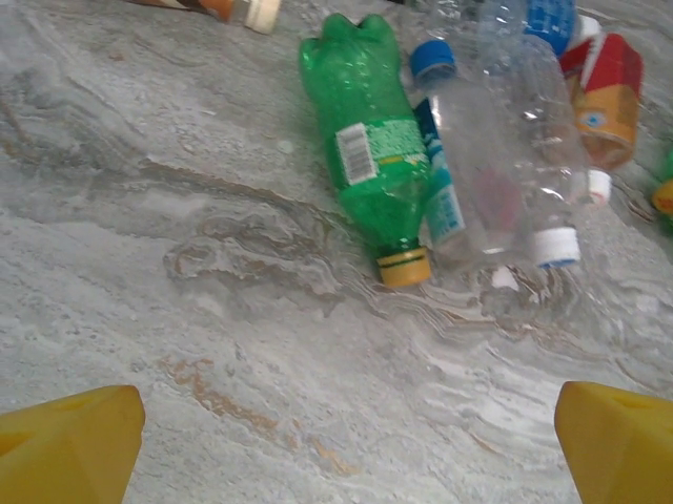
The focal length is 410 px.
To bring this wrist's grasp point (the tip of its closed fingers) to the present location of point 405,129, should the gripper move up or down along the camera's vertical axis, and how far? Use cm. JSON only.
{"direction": "up", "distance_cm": 10.5}

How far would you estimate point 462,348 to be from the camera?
0.27 metres

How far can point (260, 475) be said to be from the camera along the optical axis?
0.710 feet

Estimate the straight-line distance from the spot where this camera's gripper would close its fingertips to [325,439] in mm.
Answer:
154

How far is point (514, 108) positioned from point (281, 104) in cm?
15.9

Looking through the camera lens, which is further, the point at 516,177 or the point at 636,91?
the point at 636,91

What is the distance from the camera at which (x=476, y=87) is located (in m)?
0.28

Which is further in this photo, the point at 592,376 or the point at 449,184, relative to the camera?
the point at 592,376

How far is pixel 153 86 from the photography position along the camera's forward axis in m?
0.26

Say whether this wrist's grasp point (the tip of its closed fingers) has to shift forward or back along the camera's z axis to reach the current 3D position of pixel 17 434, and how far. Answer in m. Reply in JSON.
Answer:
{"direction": "back", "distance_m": 0.023}

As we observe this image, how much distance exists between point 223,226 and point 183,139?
0.06m

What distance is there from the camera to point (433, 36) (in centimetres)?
29.1

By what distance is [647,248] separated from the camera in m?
0.34

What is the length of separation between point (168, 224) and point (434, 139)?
0.17 metres

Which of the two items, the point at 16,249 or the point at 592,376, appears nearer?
the point at 16,249

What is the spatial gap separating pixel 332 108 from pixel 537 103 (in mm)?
142

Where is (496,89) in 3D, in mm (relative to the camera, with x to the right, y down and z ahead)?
(108, -114, 286)

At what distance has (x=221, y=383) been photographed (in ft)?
0.73

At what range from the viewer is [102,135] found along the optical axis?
245mm

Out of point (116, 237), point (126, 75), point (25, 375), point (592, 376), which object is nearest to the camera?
point (25, 375)

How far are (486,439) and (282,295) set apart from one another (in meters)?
0.16

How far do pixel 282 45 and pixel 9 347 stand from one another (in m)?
0.25

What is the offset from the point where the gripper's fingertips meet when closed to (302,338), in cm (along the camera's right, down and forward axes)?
(-2.4, 1.6, 15.0)

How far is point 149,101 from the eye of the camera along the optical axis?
25.9 cm

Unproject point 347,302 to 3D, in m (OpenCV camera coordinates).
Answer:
(0.004, 0.031, 0.257)

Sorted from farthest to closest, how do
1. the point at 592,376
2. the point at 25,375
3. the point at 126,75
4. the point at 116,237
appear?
the point at 592,376 > the point at 126,75 > the point at 116,237 > the point at 25,375

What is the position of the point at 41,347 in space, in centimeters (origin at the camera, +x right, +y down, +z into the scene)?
(-15.1, 4.8, 20.6)
